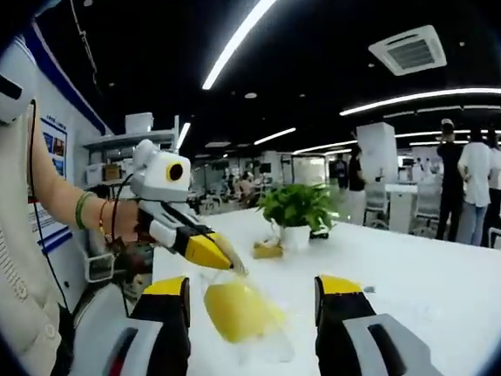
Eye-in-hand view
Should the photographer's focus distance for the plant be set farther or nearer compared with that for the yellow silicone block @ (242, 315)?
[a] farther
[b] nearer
a

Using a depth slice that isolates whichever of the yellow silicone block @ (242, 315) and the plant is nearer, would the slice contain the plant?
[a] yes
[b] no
b

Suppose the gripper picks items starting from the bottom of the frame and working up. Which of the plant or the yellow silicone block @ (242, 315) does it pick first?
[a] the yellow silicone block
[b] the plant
a

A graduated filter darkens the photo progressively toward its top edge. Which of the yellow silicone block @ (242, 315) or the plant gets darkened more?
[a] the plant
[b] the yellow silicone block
a

